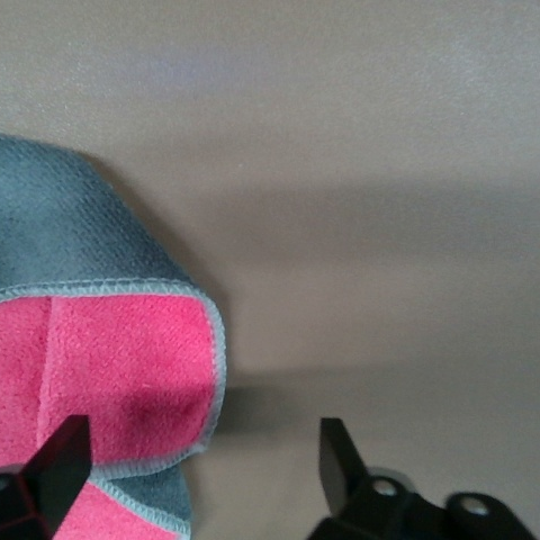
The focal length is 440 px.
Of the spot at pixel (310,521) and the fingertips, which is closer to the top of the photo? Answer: The fingertips are closer to the top edge than the spot at pixel (310,521).
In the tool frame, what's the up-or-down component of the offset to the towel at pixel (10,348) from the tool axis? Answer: Go 0.027 m up.
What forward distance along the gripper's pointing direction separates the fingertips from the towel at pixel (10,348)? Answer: The towel at pixel (10,348) is 0.015 m ahead.
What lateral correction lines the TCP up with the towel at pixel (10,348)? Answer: It comes to 0.081 m left.
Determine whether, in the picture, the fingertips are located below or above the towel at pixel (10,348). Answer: In the picture, the fingertips are below the towel at pixel (10,348).
